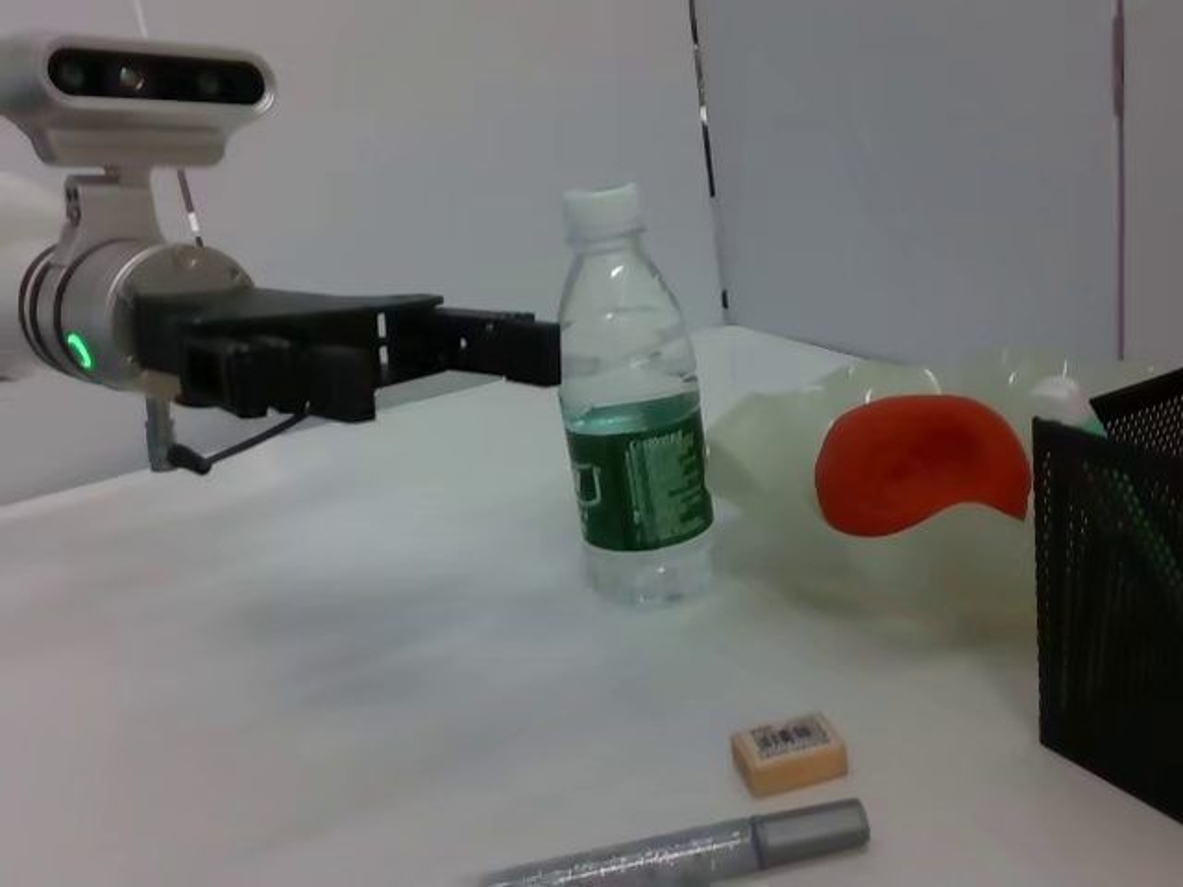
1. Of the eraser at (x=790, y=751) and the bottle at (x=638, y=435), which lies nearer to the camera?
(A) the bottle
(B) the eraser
B
